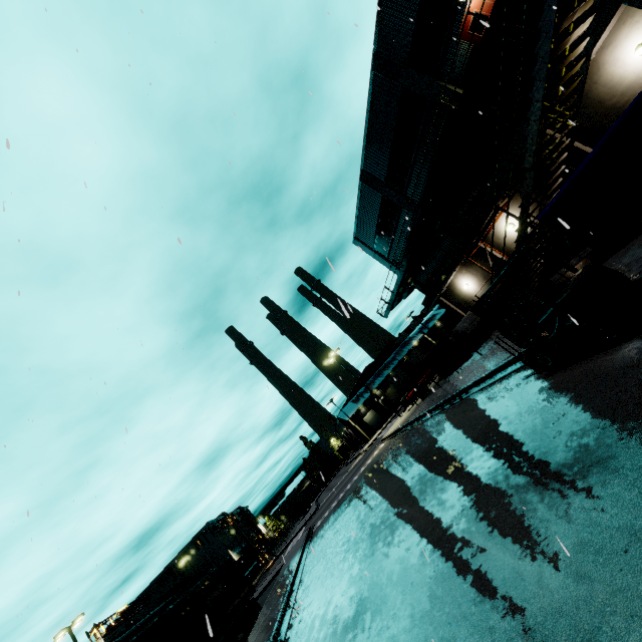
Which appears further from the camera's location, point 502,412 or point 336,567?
point 336,567

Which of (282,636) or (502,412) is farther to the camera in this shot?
(282,636)

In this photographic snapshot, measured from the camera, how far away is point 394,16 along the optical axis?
16.5 m

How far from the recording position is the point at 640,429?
3664 millimetres

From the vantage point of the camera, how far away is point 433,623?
171 inches

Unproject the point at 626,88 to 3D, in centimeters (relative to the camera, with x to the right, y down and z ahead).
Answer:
(1190, -905, 1251)

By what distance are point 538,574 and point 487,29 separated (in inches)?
633

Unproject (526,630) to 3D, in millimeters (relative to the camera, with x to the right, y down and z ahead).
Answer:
(1948, 2939, 3049)

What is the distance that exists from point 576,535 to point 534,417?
337 cm

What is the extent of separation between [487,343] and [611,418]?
16.4 meters

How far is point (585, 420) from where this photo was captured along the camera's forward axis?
4.75 meters

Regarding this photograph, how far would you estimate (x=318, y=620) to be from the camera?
877 cm

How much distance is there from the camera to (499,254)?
71.7 ft

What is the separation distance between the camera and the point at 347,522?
54.3 ft

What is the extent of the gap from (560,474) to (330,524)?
70.7 ft

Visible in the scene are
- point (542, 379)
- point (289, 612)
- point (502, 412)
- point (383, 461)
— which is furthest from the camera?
point (383, 461)

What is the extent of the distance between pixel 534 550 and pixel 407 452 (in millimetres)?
13158

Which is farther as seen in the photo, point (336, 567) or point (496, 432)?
point (336, 567)

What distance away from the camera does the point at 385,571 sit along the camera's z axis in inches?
283

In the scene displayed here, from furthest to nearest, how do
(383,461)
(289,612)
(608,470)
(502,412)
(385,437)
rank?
(385,437)
(383,461)
(289,612)
(502,412)
(608,470)

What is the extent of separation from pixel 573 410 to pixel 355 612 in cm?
613

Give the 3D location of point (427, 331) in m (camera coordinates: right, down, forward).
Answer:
(24.63, 2.43, 74.00)

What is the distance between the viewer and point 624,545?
2826 millimetres
